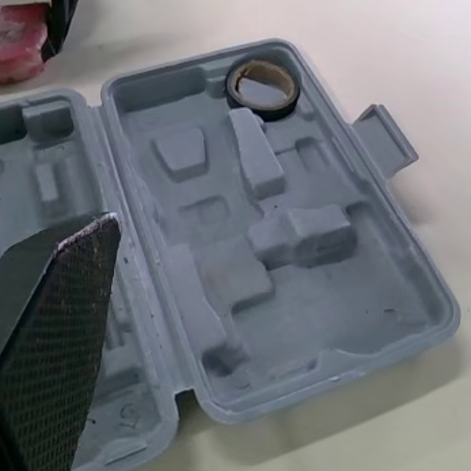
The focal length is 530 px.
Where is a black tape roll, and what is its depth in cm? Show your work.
Pixel: (264, 72)
Opposite edges: (228, 74), (297, 103)
Apparent span = √((297 − 228)² + (103 − 74)²) = 75 px
Actual span ≈ 4.5 cm
Depth = focal length × actual span / apparent span = 530 × 4.5 / 75 = 31.8 cm
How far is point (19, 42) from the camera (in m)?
0.33
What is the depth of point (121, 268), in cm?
24.1
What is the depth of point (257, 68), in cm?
32.7
